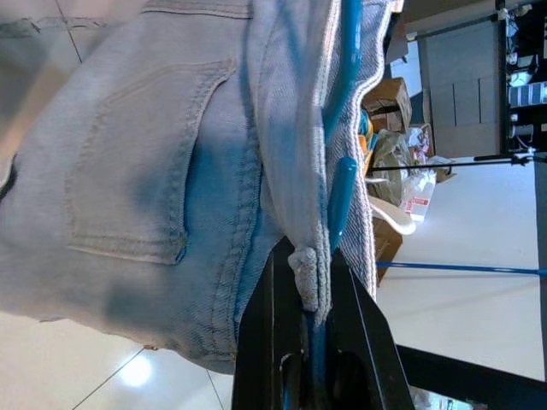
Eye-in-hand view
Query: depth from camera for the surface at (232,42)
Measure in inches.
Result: 7.1 in
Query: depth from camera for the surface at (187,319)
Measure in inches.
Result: 4.7 in
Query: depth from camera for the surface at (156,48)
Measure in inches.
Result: 8.5 in
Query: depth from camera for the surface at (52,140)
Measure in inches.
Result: 9.0 in
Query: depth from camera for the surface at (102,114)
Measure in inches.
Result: 8.5 in
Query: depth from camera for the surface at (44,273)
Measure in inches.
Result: 8.4 in
